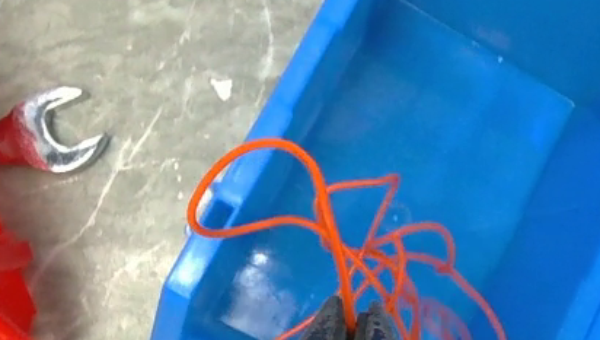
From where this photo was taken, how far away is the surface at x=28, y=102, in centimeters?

34.1

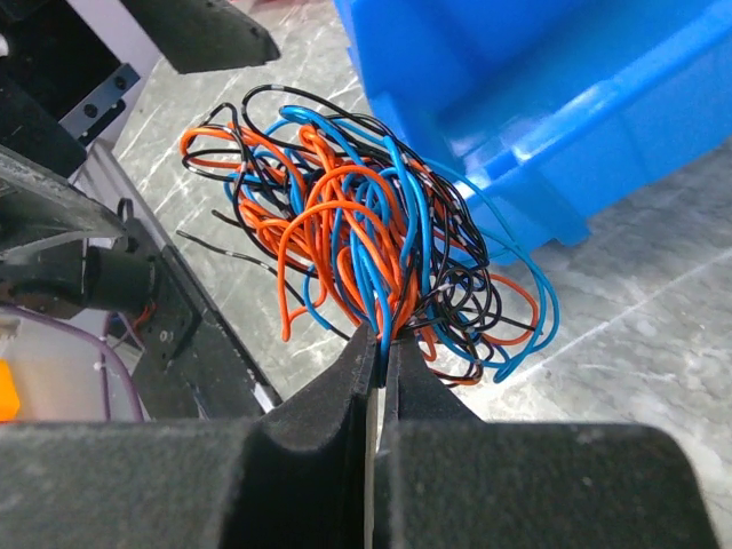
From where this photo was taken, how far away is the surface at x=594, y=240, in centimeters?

27.0

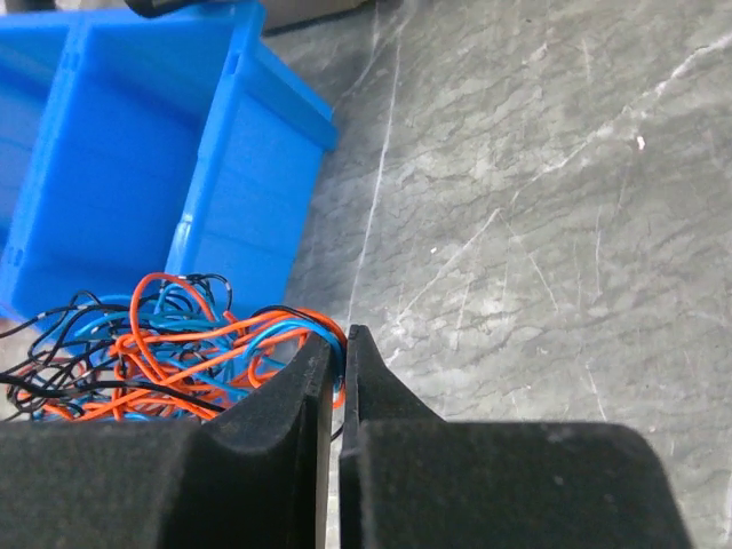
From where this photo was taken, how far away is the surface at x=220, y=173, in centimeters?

26.9

